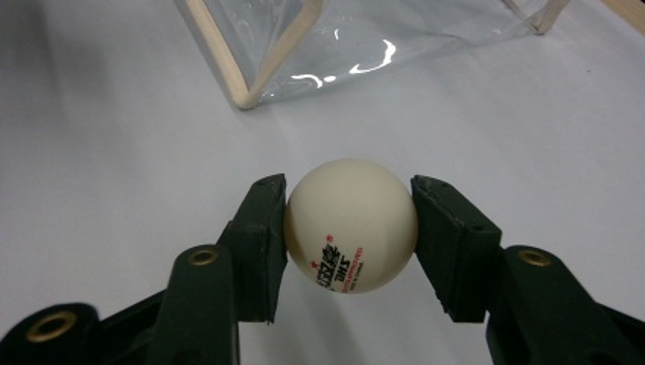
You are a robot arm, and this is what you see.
> Now find how far the point at (327, 193) is from the point at (210, 256). I need it in metres.
0.028m
> Taking depth into account, what's the distance between the point at (629, 31) and the point at (25, 69)? I need it in metres.
0.430m
> How far from the camera would you say the point at (25, 69) is? I need it in metres.
0.183m
> Out of the point at (629, 31) and the point at (210, 256), which one is the farther away?
the point at (629, 31)
> the point at (70, 178) vs the point at (260, 224), which is further away
the point at (70, 178)
> What's the camera depth reading for the point at (379, 256)? I need it in metres.
0.070m
